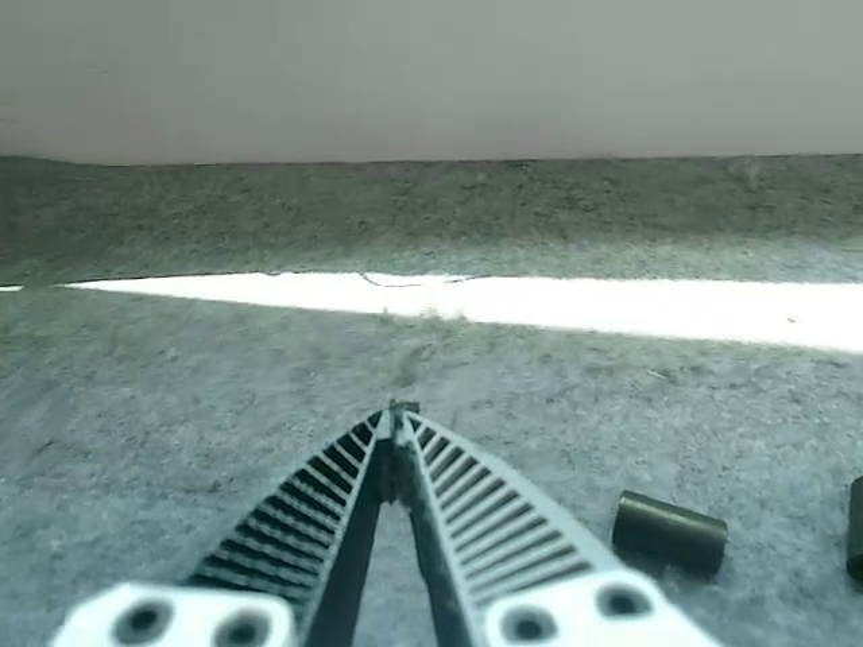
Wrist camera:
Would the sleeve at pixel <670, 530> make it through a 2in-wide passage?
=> yes
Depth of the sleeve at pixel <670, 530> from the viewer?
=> 0.201m
